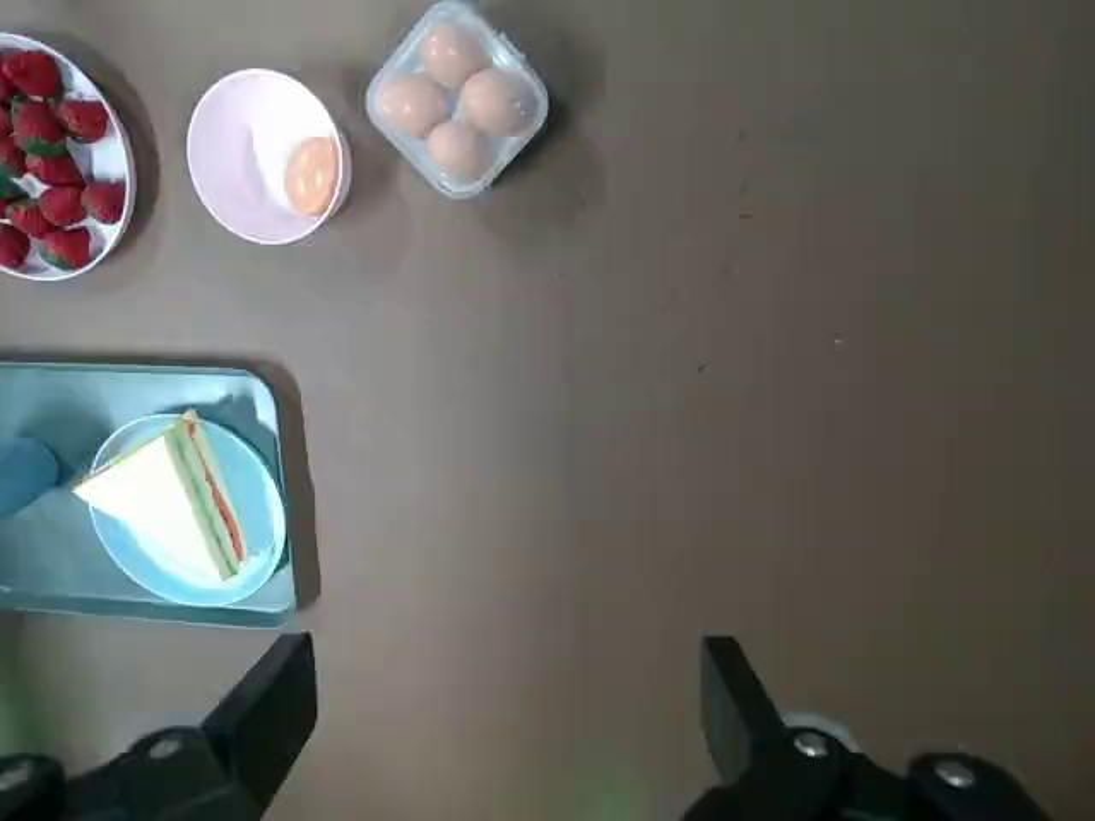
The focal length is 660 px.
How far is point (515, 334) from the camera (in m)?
0.532
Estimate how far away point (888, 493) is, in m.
0.530
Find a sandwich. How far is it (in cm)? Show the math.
Location: (180, 495)
Edges: (133, 450), (215, 580)
Apparent size = √((215 − 133)² + (580 − 450)²) = 154 px
Real size ≈ 13.3 cm
Depth = focal length × real size ÷ apparent size = 660 × 13.3 ÷ 154 = 57.0 cm
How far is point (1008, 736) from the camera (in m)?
0.575
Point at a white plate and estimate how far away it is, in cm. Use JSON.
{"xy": [136, 558], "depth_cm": 60.8}
